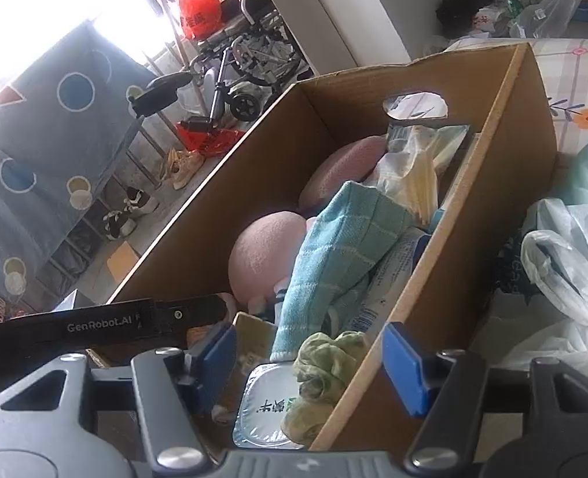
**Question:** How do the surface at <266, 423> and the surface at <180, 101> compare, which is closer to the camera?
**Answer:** The surface at <266, 423>

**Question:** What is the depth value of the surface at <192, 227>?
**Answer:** 43.5 cm

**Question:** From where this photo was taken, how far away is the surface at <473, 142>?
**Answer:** 39.7 cm

